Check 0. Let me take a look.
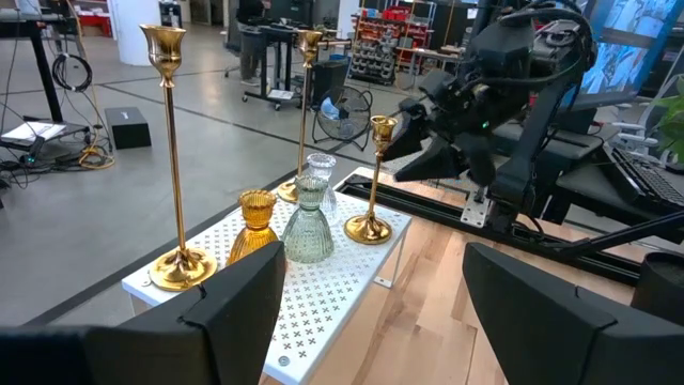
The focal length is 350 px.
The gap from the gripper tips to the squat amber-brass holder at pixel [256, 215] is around 241 millimeters.
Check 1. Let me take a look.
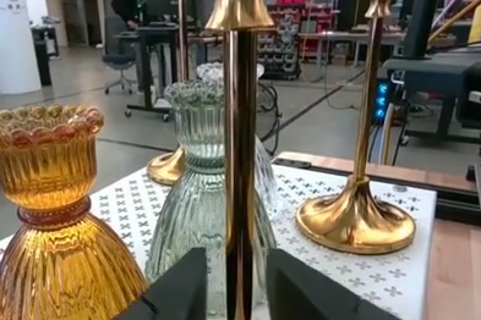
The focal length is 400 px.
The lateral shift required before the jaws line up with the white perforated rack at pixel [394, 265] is 87 millimeters to the right.
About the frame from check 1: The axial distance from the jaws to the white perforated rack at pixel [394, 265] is 79 millimeters.
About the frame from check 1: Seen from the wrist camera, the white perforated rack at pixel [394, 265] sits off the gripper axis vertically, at 46 millimeters down.
